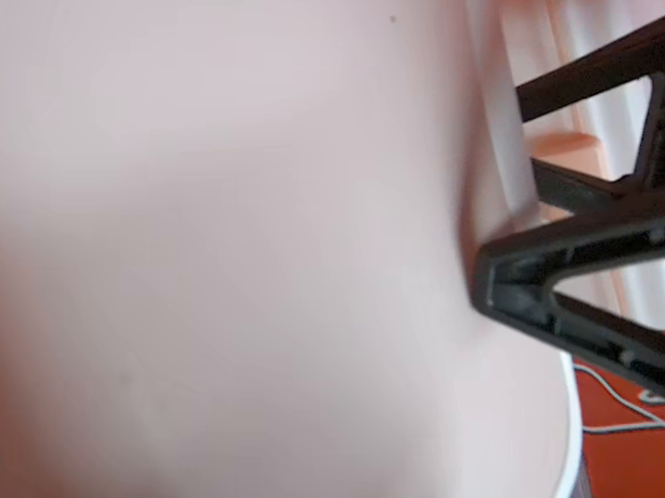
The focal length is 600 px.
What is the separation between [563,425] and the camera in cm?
19.5

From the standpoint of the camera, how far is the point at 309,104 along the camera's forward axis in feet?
0.248

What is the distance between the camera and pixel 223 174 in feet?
0.213

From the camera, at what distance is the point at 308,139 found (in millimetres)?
75

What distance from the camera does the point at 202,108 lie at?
63mm

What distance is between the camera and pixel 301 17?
0.074 metres

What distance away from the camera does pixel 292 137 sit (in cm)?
7.3

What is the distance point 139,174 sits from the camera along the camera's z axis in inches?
2.27

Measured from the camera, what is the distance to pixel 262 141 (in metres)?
0.069

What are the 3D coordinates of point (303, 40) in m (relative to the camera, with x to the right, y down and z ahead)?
(-0.004, -0.024, 0.075)
